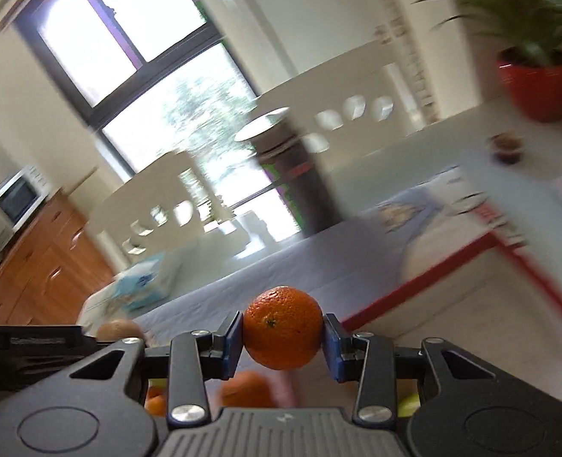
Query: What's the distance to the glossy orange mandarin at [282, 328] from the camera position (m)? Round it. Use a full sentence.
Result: The camera sees the glossy orange mandarin at [282, 328] at a depth of 0.1 meters.
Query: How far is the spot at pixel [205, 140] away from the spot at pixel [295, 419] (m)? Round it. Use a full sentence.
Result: The 3D distance between the spot at pixel [205, 140] and the spot at pixel [295, 419] comes to 2.1 meters.
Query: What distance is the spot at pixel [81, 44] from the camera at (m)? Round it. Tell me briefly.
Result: The spot at pixel [81, 44] sits 1.4 meters from the camera.
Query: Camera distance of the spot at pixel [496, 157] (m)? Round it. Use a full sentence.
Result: From the viewpoint of this photo, the spot at pixel [496, 157] is 0.4 meters away.
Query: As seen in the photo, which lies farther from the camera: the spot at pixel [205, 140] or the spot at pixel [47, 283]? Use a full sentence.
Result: From the camera's viewpoint, the farther of the spot at pixel [205, 140] and the spot at pixel [47, 283] is the spot at pixel [205, 140].
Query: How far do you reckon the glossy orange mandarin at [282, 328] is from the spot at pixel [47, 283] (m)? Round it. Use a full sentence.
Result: The spot at pixel [47, 283] lies at a distance from the glossy orange mandarin at [282, 328] of about 1.7 meters.
